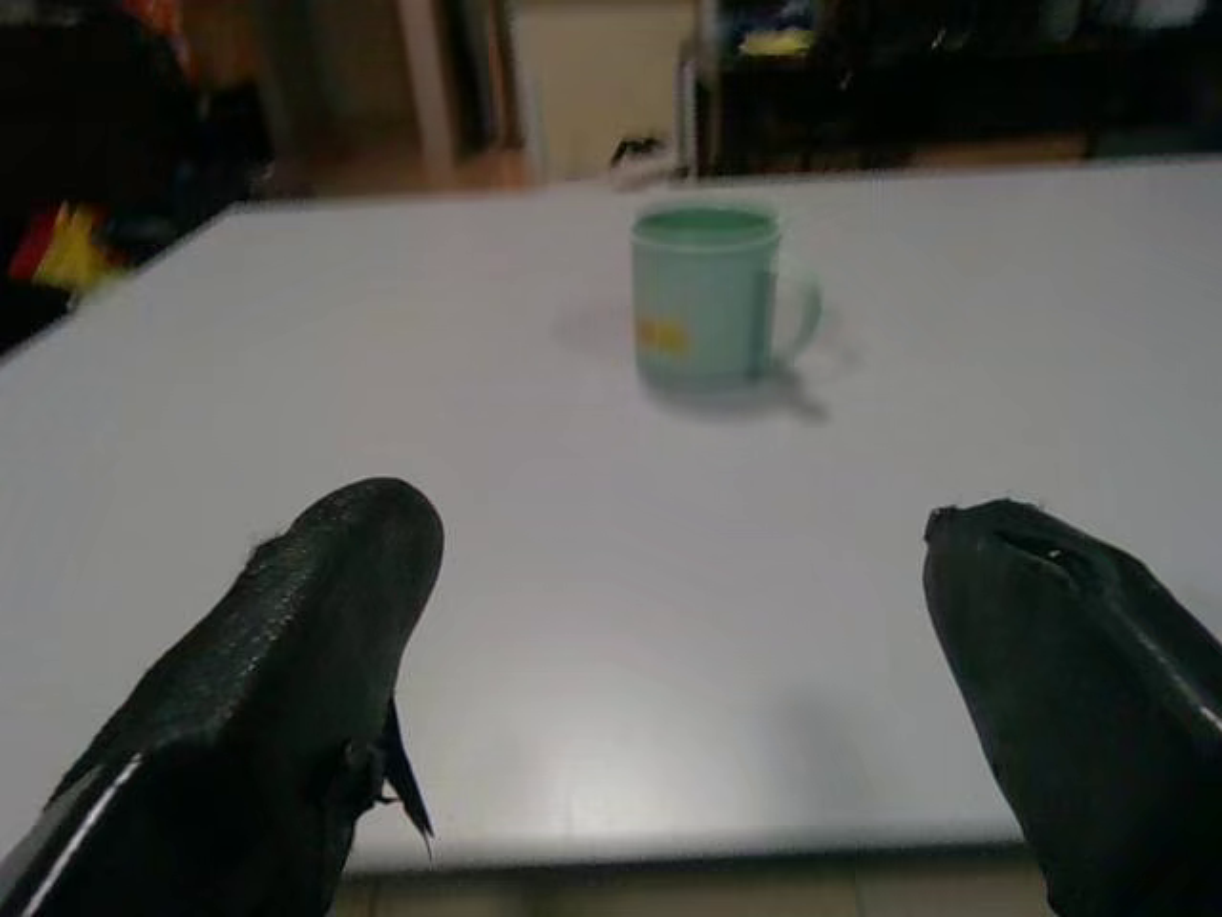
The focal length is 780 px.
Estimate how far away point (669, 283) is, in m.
0.378
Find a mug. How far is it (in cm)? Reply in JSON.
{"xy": [701, 256], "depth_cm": 36.5}
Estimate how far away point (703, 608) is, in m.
0.276
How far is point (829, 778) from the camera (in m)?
0.220
